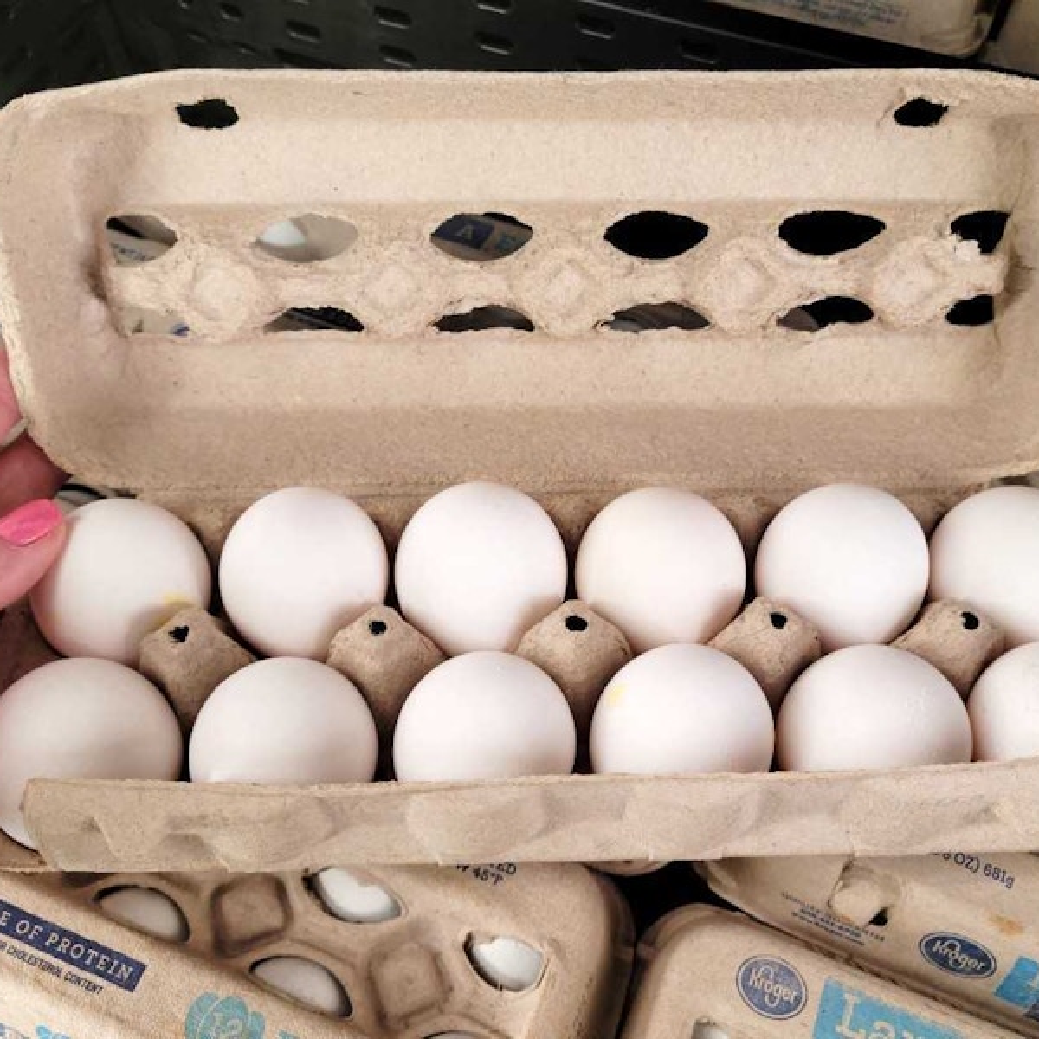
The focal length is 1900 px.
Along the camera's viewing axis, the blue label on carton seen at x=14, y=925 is 45.3 centimeters out.
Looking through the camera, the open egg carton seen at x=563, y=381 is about 50.4 centimeters away.
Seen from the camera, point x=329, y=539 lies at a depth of 47.1 centimeters.
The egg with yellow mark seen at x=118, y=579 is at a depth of 46.9 centimeters.
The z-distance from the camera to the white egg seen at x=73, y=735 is 44.0 centimeters.
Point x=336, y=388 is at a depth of 50.4 centimeters.
